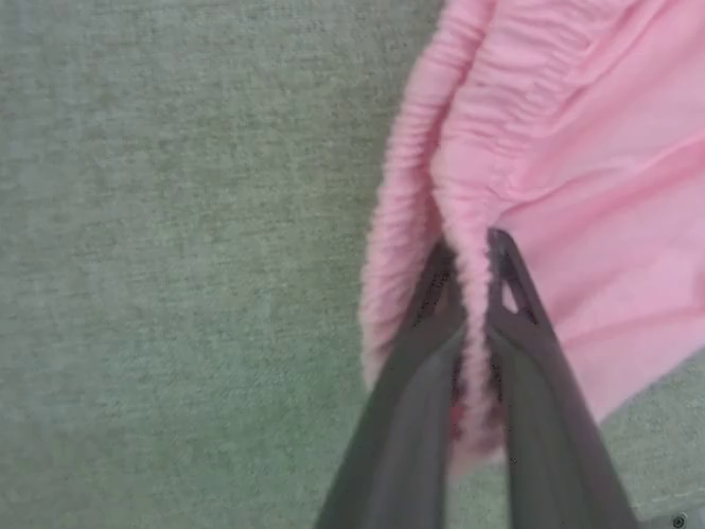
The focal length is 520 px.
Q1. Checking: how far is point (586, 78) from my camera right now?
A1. 8.8 centimetres

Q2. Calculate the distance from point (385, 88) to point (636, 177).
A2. 5.3 centimetres

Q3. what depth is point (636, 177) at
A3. 9.4 centimetres

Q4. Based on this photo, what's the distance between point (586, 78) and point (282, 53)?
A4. 5.8 centimetres

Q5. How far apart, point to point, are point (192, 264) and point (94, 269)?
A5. 1.8 centimetres

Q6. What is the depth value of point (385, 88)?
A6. 9.6 centimetres

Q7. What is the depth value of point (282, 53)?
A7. 9.6 centimetres

